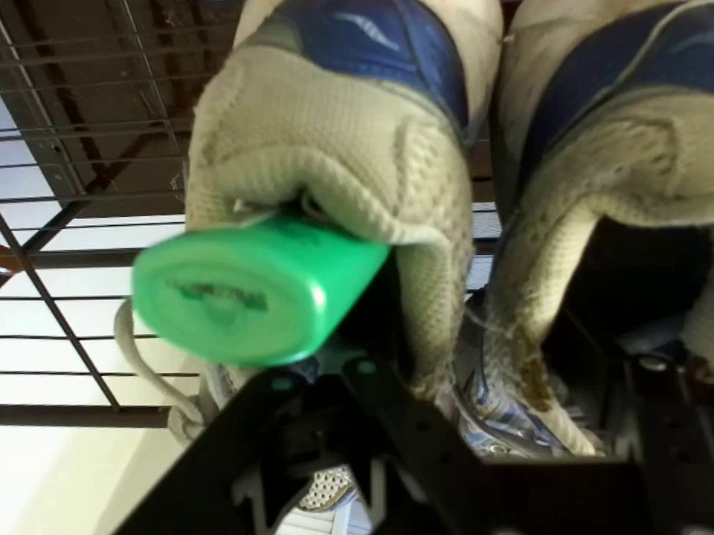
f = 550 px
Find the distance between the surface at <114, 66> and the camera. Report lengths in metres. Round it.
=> 0.57 metres
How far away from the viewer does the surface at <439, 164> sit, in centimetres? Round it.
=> 12 centimetres
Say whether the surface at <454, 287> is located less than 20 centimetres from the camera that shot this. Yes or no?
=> yes
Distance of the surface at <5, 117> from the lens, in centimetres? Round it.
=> 62 centimetres
